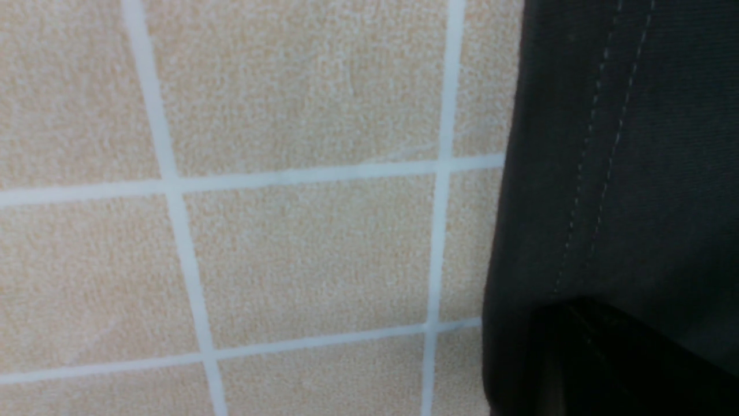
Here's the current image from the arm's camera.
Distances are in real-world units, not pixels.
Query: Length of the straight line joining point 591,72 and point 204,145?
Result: 67 millimetres.
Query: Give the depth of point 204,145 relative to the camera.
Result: 88 millimetres.
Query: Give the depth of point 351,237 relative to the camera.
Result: 103 millimetres.
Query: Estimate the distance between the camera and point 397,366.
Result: 123 millimetres.
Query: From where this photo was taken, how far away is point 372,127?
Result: 92 millimetres.
